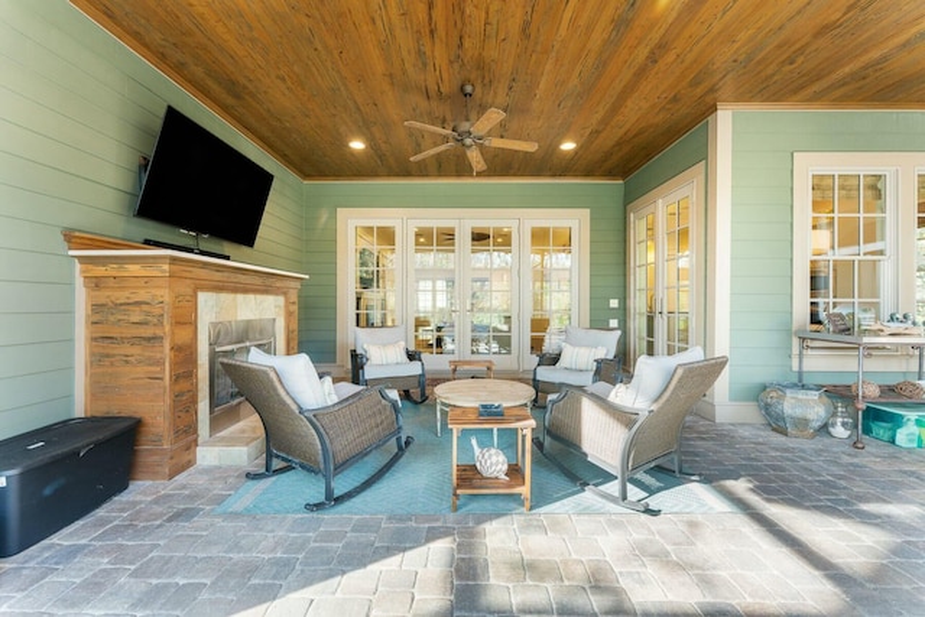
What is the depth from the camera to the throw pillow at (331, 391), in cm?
263.9
